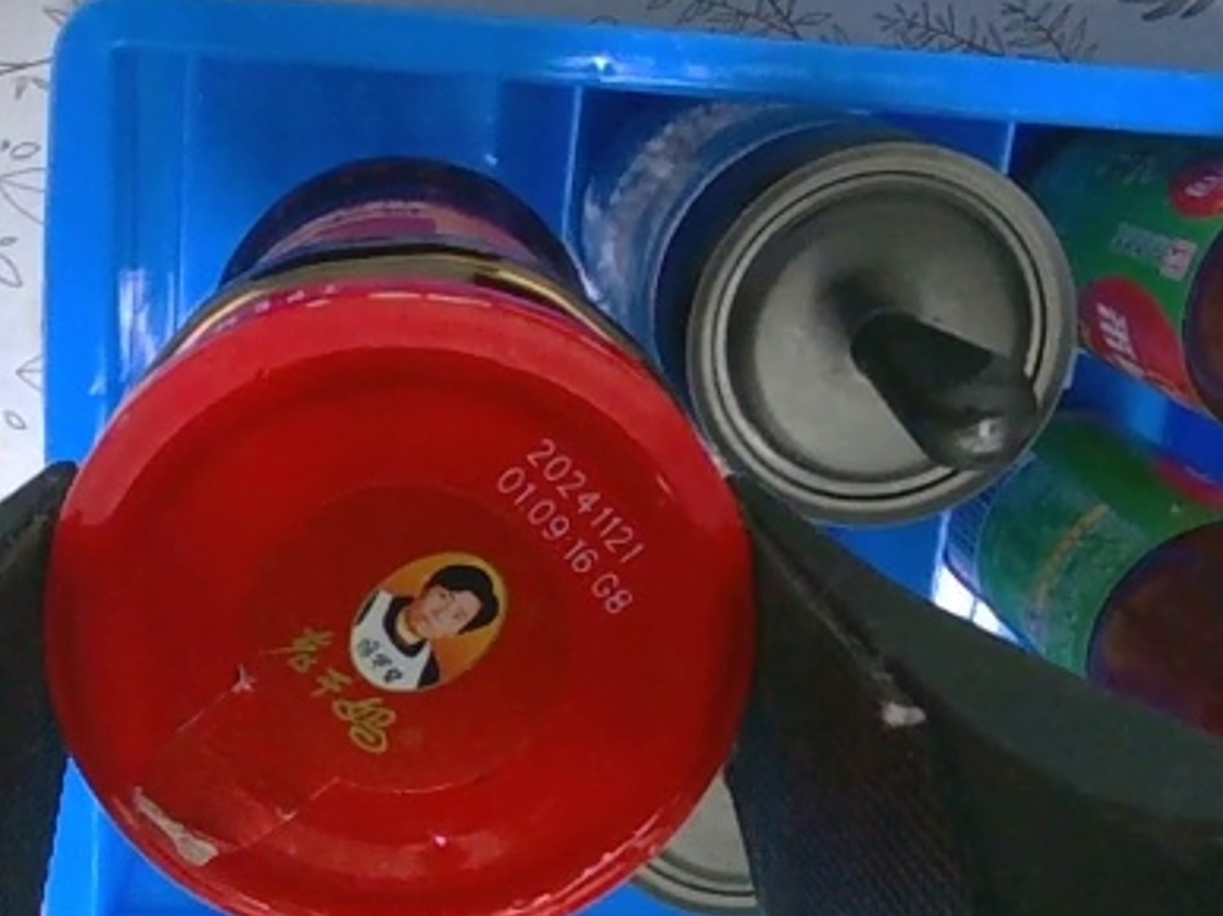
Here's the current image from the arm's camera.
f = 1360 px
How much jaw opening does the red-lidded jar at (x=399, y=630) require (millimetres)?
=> roughly 65 mm
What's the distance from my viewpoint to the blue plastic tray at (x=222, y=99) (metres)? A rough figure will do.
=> roughly 0.31 m
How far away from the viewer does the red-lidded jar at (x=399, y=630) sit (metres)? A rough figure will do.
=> roughly 0.13 m
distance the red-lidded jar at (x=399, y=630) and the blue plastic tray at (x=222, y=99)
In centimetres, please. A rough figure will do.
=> roughly 20 cm
